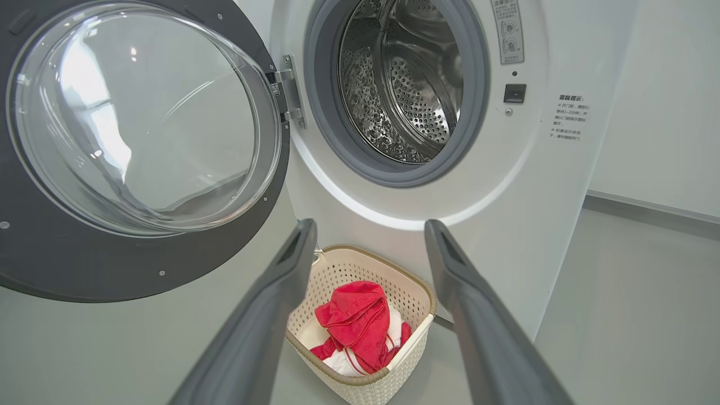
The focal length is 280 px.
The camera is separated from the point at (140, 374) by 24 inches.
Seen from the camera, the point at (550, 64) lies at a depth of 11 inches.
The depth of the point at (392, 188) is 20 inches.
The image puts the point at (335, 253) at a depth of 25 inches.
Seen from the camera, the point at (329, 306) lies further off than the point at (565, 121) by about 11 inches.
